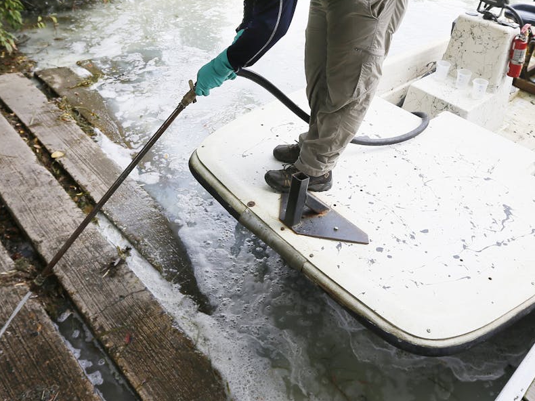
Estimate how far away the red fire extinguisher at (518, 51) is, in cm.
285.7
